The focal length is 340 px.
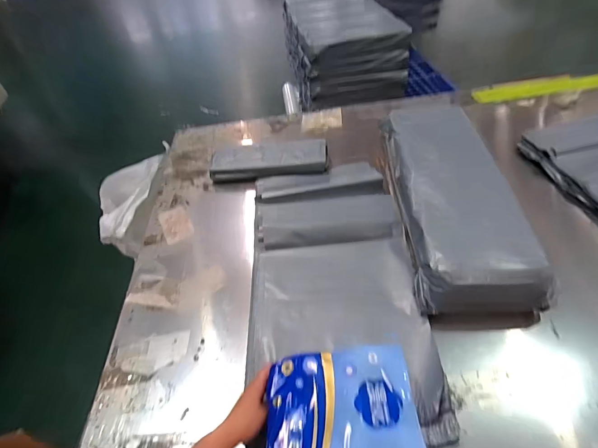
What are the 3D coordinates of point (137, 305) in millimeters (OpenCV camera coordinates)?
(-363, 182, 767)

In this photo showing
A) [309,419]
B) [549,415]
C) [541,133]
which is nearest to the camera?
[309,419]

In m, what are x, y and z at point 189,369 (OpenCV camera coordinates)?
(-0.212, 0.281, 0.660)

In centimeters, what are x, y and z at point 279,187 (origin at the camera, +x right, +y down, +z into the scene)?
(-5.5, -10.4, 98.1)

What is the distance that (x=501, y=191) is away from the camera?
74.1cm

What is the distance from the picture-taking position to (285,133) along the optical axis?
121.1 cm

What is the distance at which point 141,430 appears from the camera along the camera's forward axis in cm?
59.3

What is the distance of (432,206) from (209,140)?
83.7 centimetres

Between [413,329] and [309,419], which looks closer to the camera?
[309,419]

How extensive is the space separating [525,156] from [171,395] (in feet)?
3.563

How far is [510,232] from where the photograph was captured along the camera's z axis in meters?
0.670

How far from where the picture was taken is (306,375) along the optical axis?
513mm

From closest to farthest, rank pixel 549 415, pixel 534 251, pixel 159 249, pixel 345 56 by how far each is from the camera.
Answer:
pixel 549 415
pixel 534 251
pixel 159 249
pixel 345 56

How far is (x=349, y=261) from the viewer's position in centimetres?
76.6

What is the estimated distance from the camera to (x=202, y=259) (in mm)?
856

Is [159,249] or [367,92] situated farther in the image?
[367,92]

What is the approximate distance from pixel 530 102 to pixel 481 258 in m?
0.868

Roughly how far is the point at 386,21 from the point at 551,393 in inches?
96.91

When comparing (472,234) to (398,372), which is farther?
(472,234)

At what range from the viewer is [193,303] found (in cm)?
75.9

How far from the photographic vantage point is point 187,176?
109.4cm

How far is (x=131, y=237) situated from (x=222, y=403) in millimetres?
720

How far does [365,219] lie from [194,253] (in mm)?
438
